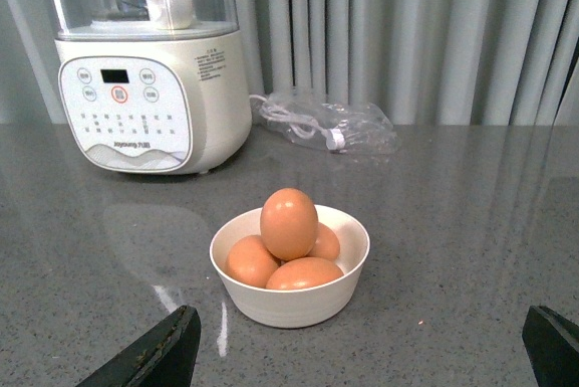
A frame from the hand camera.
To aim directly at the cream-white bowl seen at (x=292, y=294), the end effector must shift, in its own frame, down.
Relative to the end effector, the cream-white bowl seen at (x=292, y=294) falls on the left.
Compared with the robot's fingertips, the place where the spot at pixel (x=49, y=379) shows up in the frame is lower.
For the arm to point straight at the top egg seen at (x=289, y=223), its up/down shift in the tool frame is 7 centimetres down.
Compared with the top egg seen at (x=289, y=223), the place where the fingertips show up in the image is lower.
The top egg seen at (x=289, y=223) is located 18 centimetres from the end effector's fingertips.
